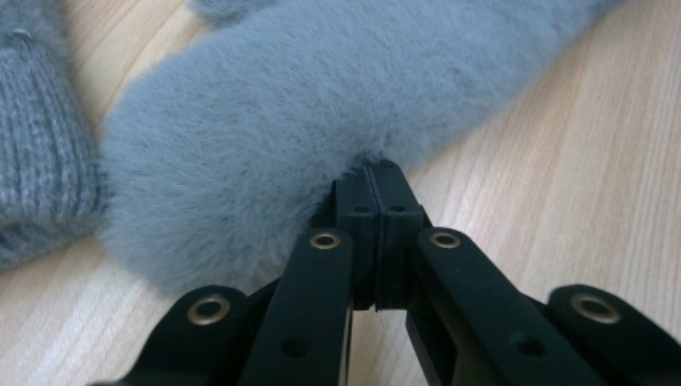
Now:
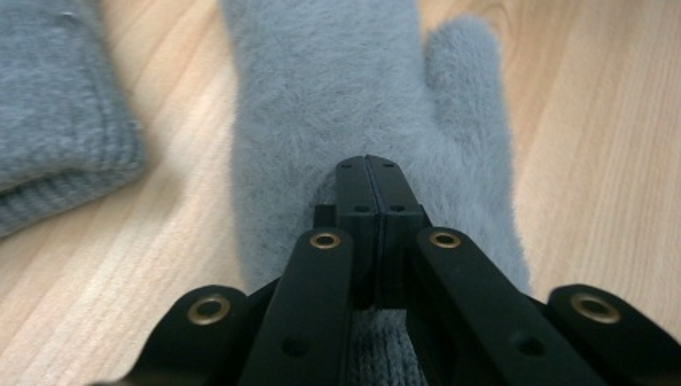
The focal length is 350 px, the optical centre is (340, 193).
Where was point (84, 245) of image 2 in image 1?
[44, 301]
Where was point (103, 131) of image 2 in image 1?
[56, 177]
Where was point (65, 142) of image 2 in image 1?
[5, 195]
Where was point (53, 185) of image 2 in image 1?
[3, 238]
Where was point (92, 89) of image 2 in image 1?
[44, 124]
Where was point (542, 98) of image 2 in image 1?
[564, 117]
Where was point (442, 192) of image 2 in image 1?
hidden
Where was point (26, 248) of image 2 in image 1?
out of view
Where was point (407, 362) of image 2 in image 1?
out of view
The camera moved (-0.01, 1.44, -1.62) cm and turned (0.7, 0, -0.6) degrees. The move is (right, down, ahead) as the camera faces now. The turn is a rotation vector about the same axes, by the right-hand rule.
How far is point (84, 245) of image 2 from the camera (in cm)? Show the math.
Same point in image 1: (44, 301)
Lens distortion: small
Without the rotation = (44, 301) rotated by (-0.7, 0, 0.6) degrees = (42, 303)
Parallax in y = 303 - 245 = 58 px
Pixels from centre = 303 - 193 = 110 px
Depth = (focal length × move down - pixels from centre × move ahead) / parallax = (350 × 1.44 - 110 × (-1.62)) / 58 = (504 - (-178.2)) / 58 = 682.2 / 58 = 11.8 cm
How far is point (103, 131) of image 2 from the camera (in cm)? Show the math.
Same point in image 1: (56, 177)
Lens distortion: small
Without the rotation = (56, 177) rotated by (-0.7, 0, 0.6) degrees = (56, 178)
Parallax in x = 56 - 103 = -47 px
Pixels from centre = 56 - 340 = -284 px
Depth = (focal length × move right - pixels from centre × move ahead) / parallax = (350 × (-0.01) - (-284) × (-1.62)) / (-47) = (-3.5 - 460.08) / (-47) = -463.58 / (-47) = 9.9 cm
